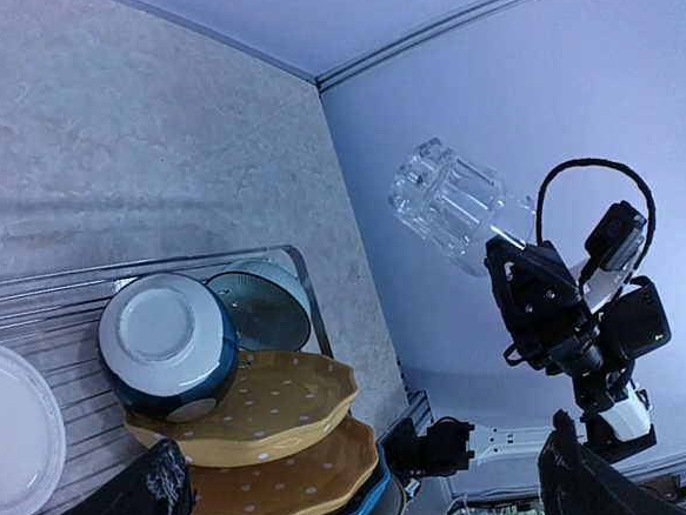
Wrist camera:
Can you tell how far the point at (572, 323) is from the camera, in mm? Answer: Measured from the camera, the point at (572, 323) is 288 mm away.
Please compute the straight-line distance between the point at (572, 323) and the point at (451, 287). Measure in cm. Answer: The Euclidean distance from the point at (572, 323) to the point at (451, 287) measures 53.9 cm.
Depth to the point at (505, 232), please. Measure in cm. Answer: Measured from the camera, the point at (505, 232) is 27.8 cm away.
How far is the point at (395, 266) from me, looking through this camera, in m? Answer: The point at (395, 266) appears at a camera distance of 0.880 m.
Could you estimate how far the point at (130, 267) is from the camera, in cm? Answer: The camera sees the point at (130, 267) at a depth of 37.6 cm.
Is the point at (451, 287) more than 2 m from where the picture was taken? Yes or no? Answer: No
